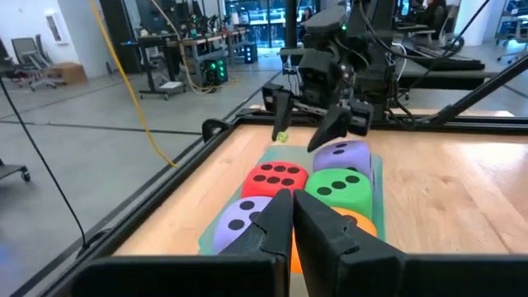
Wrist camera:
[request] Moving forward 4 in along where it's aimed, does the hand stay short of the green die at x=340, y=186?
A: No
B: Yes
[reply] B: Yes
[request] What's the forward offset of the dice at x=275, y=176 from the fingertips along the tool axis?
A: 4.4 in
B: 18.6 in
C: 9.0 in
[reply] C: 9.0 in
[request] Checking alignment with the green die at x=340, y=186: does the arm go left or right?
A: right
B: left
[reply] A: right
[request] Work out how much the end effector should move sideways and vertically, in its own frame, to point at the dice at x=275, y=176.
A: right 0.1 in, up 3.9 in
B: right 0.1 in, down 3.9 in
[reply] B: right 0.1 in, down 3.9 in
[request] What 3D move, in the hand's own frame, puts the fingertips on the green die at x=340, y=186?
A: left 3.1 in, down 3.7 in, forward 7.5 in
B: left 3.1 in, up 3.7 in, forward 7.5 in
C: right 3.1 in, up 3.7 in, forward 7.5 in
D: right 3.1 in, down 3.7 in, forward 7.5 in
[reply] D: right 3.1 in, down 3.7 in, forward 7.5 in
